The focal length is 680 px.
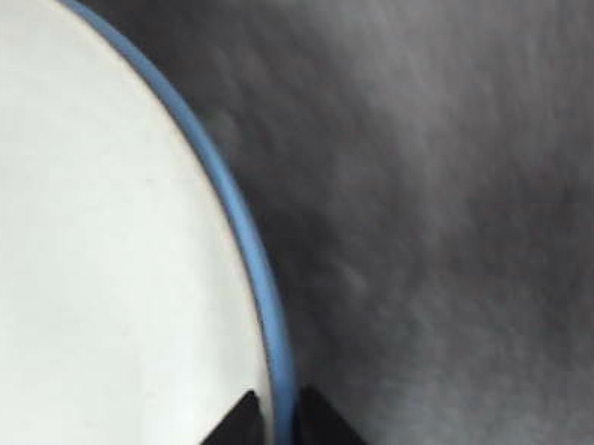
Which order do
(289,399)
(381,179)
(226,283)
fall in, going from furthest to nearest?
(381,179), (226,283), (289,399)

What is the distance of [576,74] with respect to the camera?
0.502 ft

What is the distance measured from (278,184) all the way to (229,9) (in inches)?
1.94

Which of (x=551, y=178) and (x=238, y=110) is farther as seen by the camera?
(x=238, y=110)

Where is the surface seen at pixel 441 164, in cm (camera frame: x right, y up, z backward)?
(3.4, 1.4, -16.0)

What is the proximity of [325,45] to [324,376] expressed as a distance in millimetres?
82

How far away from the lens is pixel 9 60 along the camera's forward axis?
15.9 cm

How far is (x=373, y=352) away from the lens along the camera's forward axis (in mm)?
160

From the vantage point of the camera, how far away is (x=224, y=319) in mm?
141

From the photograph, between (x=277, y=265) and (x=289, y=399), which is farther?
(x=277, y=265)

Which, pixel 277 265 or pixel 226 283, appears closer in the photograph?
pixel 226 283

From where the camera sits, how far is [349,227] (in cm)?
16.5

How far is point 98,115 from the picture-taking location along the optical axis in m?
0.152

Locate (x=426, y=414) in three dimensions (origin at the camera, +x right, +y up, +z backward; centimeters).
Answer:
(3.0, -4.4, -15.6)

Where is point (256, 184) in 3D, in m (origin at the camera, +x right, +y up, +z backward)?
(-0.010, 0.010, -0.173)

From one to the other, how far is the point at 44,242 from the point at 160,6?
0.073 m

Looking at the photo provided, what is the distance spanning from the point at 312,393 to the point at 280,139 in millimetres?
76

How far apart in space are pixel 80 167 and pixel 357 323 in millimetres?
75

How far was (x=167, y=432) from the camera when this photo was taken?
149mm

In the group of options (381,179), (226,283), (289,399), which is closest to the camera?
(289,399)

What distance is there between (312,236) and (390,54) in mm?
48

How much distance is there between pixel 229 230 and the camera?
0.120m

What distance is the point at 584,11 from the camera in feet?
0.503
